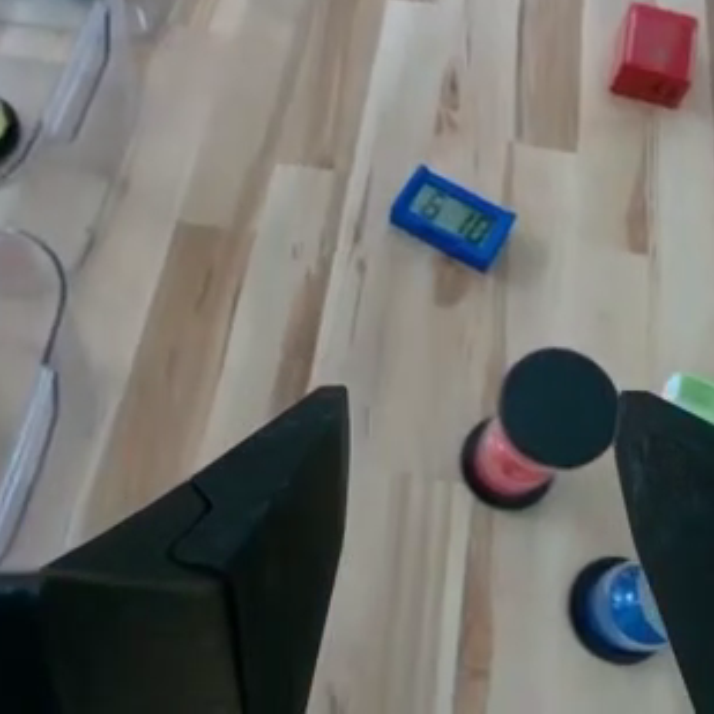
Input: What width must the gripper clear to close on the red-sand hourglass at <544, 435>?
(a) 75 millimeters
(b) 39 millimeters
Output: b
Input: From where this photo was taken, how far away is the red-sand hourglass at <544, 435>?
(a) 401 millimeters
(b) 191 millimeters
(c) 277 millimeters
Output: c
